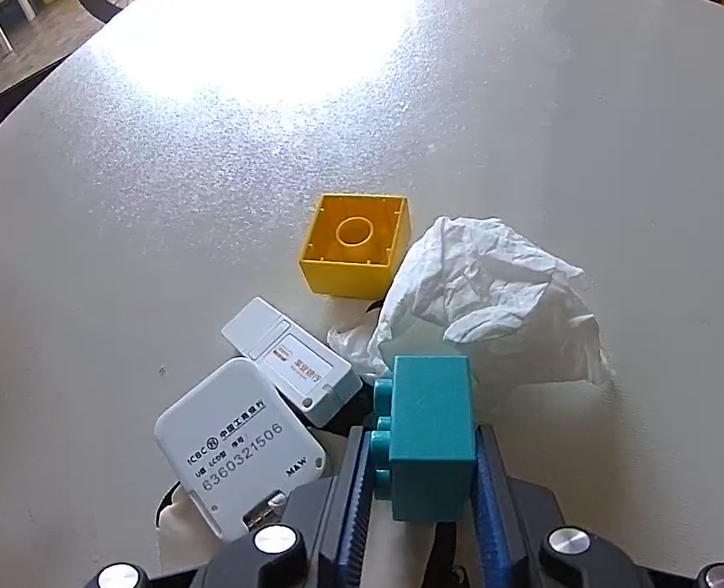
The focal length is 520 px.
the depth at the surface at (254,29)?
Answer: Along the camera's viewing axis, the surface at (254,29) is 32.2 centimeters out.
Where in the image do you see the table, and how far from the camera (in centimetres)? It may not be in the frame, in which case answer missing.
Answer: (671,192), 18.9 centimeters
